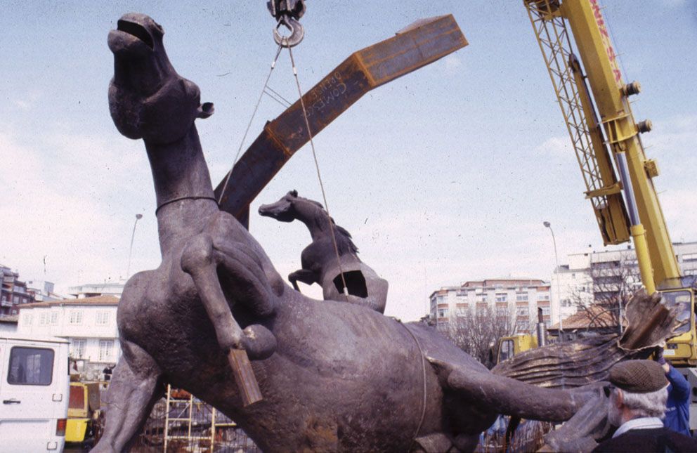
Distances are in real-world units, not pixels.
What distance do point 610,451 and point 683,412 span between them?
10.8ft

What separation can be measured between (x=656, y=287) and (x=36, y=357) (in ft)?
33.3

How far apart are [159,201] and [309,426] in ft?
4.92

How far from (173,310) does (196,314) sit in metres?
0.13

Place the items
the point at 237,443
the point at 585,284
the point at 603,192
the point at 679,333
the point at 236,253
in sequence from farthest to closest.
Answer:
1. the point at 585,284
2. the point at 603,192
3. the point at 237,443
4. the point at 679,333
5. the point at 236,253

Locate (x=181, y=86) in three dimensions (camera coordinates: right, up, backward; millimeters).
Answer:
(-898, 756, -3555)

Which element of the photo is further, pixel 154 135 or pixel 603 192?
pixel 603 192

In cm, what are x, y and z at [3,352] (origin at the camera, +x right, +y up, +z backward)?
(-466, -170, -891)

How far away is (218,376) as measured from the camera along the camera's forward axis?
343 cm

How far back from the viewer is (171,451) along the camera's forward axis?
23.8 feet

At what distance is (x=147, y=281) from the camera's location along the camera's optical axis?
3.44m

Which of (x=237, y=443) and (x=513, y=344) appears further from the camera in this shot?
(x=513, y=344)

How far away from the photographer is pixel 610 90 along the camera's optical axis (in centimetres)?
1165

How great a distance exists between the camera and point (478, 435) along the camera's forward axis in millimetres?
4438

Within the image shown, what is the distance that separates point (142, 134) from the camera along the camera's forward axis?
3592 millimetres

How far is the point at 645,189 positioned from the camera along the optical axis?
38.4 ft

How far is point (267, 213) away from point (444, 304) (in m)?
76.4

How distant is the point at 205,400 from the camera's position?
11.7 feet

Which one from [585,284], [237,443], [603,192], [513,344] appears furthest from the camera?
[585,284]

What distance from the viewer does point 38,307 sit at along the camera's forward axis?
60812 mm

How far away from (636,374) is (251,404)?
1914 mm

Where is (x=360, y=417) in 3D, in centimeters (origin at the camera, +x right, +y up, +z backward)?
(6, -106, -366)

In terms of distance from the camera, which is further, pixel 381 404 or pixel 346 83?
pixel 346 83
